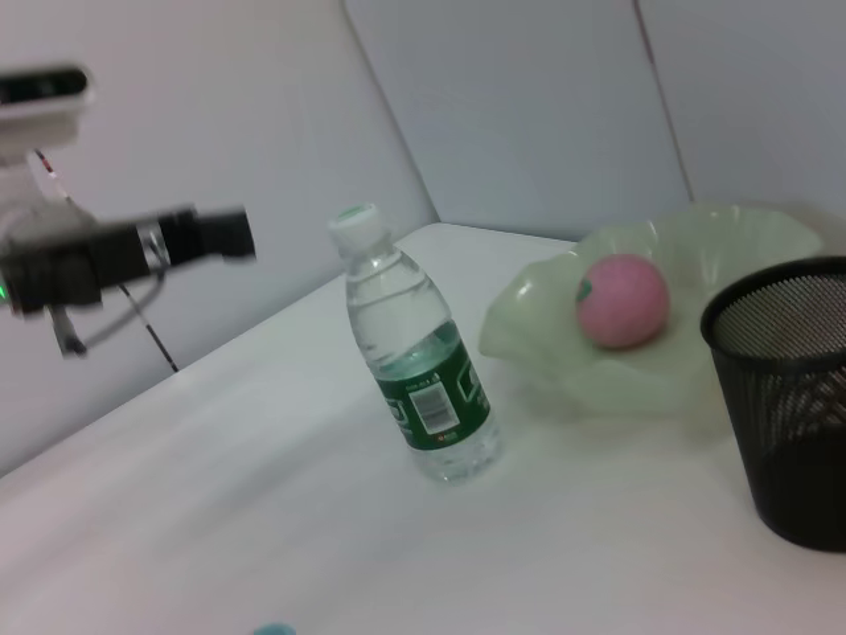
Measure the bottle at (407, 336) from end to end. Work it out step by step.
Physical span ≈ 18.0 cm
Edges: (346, 211), (474, 472)
Apparent span = √((474 − 346)² + (472 − 211)²) = 291 px
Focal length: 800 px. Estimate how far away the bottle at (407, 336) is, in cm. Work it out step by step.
Depth = focal length × physical span ÷ apparent span = 800 × 18.0 ÷ 291 = 49.5 cm
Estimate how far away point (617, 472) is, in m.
0.455
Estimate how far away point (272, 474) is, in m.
0.608
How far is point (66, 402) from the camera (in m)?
0.859
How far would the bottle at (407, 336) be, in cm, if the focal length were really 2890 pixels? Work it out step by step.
Depth = focal length × physical span ÷ apparent span = 2890 × 18.0 ÷ 291 = 178.8 cm
